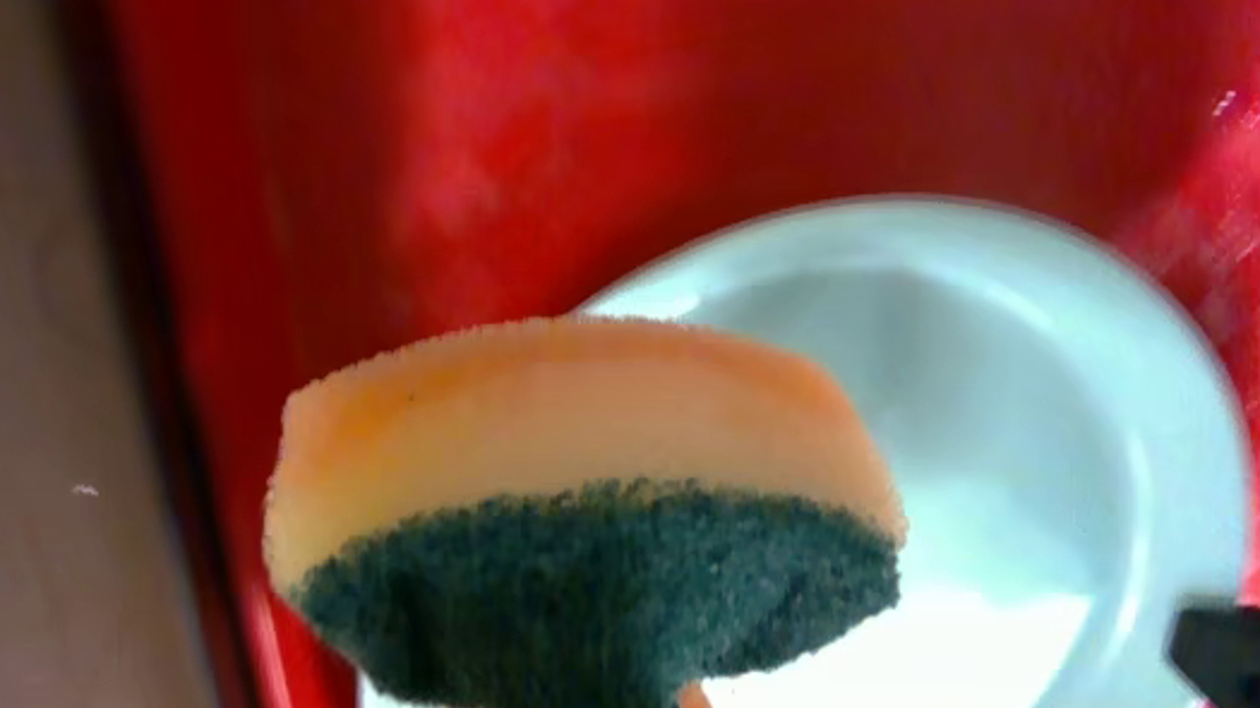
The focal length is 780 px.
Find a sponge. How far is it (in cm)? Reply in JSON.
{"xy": [584, 507], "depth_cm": 6.3}
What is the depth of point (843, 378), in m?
0.155
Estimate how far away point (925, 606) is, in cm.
17.8
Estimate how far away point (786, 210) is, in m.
0.144
